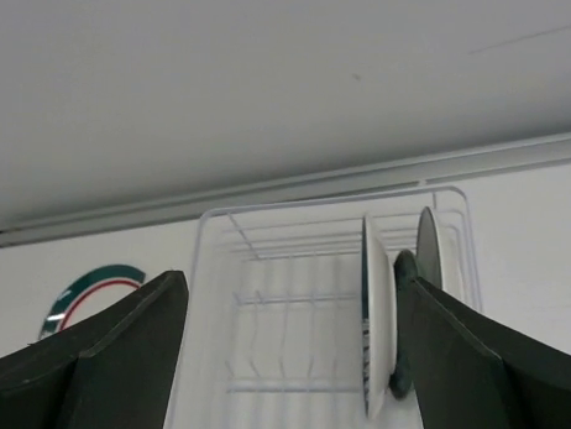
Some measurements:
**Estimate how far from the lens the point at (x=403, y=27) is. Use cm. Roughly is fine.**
Approximately 52 cm.

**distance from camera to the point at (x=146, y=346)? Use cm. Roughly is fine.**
Approximately 11 cm.

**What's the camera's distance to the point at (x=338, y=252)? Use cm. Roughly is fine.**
Approximately 64 cm.

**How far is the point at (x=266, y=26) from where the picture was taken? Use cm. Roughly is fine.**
Approximately 52 cm.

